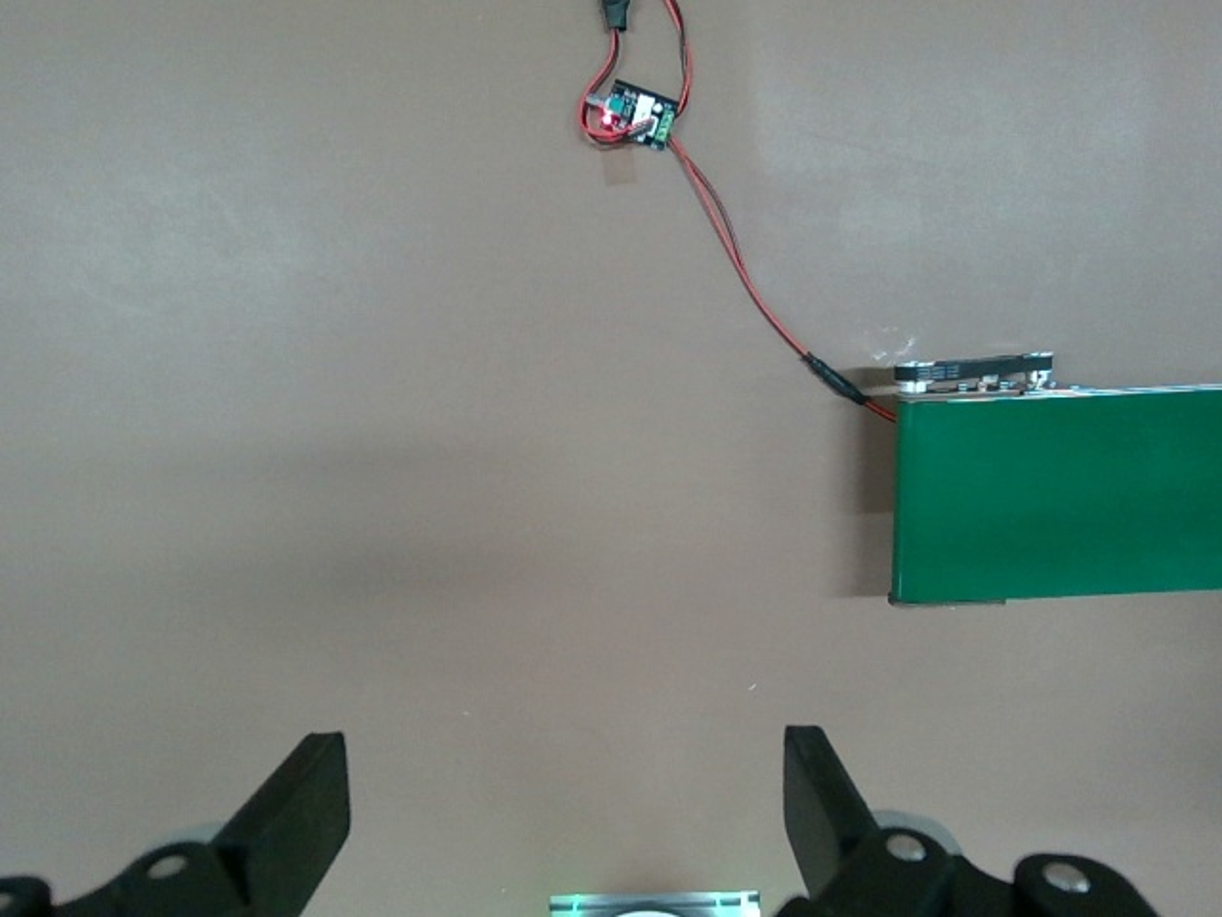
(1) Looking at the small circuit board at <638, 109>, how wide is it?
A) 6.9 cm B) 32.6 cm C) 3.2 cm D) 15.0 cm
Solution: C)
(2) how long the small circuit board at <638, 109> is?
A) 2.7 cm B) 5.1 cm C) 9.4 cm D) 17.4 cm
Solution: B)
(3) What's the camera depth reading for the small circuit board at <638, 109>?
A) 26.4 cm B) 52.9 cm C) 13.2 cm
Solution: B)
